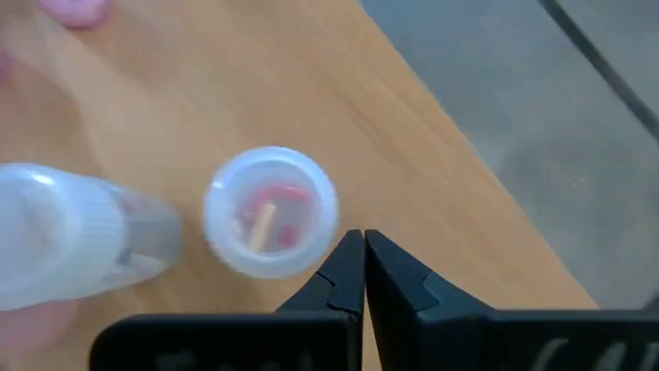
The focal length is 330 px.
[INFO] camera range to pixel <27, 68>: 0.13 m
[INFO] pixel <473, 176> distance from viewpoint: 0.15 m
[INFO] range the whitish bottle @ <270, 224> to pixel <129, 232>: 0.05 m
[INFO] the whitish bottle @ <270, 224> vs pixel <129, 232> farther: the whitish bottle @ <270, 224>
[INFO] depth of pixel <247, 75>: 0.14 m
